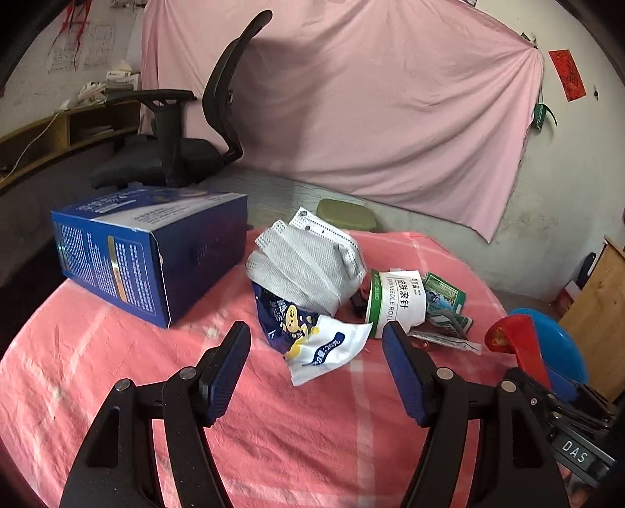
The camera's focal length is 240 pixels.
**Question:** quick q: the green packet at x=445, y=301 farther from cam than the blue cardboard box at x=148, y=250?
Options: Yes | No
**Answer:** Yes

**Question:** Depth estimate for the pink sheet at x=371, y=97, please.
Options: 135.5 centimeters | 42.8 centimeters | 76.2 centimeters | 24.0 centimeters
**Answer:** 76.2 centimeters

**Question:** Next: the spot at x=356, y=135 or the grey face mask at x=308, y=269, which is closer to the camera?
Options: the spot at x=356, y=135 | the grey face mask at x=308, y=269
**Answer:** the grey face mask at x=308, y=269

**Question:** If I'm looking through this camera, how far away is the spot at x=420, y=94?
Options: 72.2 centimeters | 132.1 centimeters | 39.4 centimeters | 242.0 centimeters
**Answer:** 72.2 centimeters

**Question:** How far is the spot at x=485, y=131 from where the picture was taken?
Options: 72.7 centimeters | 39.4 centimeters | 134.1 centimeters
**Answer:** 72.7 centimeters

